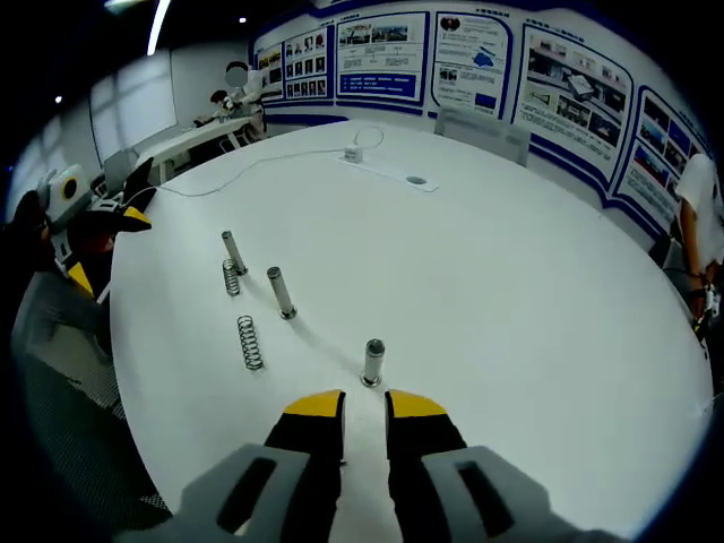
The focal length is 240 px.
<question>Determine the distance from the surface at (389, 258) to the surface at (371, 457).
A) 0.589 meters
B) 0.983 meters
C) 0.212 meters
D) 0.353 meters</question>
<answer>C) 0.212 meters</answer>
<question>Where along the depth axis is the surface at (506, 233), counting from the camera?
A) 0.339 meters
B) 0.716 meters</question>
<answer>A) 0.339 meters</answer>
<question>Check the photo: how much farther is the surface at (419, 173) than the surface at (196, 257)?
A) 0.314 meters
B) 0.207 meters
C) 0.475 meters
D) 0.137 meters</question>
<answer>B) 0.207 meters</answer>
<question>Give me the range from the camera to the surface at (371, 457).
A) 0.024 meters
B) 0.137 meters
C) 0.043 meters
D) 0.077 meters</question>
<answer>B) 0.137 meters</answer>
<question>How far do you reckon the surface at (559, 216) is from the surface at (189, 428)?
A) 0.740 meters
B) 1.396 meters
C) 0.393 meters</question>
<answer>A) 0.740 meters</answer>
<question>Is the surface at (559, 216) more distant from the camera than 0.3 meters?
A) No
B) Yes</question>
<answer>B) Yes</answer>
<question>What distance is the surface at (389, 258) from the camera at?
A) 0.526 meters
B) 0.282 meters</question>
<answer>B) 0.282 meters</answer>
